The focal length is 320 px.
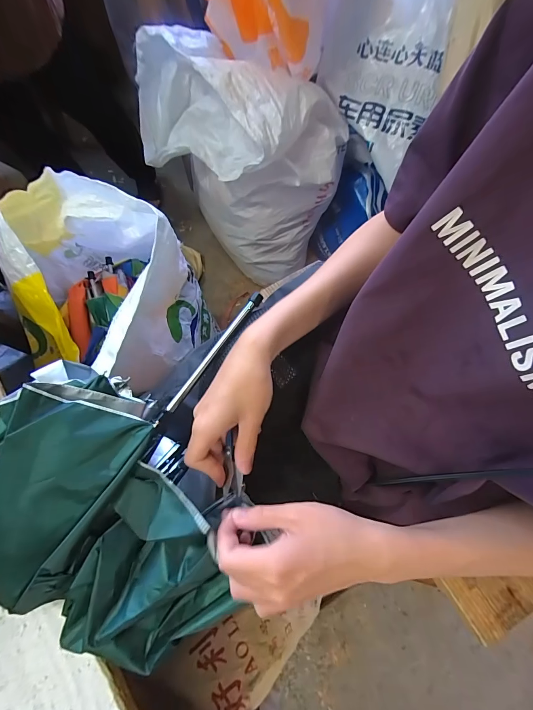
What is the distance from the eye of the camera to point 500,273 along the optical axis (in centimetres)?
22.4

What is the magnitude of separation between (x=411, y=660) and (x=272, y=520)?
3.606 ft

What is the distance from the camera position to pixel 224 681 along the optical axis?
0.516 metres

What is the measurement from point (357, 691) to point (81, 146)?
78.74 inches

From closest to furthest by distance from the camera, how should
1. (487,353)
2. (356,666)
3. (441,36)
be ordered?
(487,353)
(441,36)
(356,666)

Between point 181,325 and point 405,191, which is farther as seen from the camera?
point 181,325

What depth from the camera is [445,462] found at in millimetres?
309

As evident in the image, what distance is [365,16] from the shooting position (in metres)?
0.788

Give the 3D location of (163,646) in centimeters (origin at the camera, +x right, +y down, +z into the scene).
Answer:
(-9.3, 26.1, 28.7)

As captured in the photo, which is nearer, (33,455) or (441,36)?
(33,455)

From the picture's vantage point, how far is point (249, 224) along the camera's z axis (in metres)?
1.021

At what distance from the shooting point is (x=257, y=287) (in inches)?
49.60

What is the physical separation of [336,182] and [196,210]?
598 mm

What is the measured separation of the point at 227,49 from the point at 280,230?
19.56 inches

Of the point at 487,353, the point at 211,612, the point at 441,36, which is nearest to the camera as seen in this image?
the point at 487,353

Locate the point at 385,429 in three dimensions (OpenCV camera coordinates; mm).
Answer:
(113, 71, 310)

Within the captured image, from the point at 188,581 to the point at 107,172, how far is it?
1552 millimetres

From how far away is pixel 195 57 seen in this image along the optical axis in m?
0.799

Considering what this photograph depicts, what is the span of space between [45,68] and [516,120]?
1.020 m

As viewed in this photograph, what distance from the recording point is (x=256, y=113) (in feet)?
2.531

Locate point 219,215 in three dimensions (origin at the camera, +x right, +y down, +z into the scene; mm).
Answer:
(-159, -466, 1081)

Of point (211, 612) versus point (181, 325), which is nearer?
point (211, 612)

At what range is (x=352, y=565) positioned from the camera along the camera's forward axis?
0.794ft
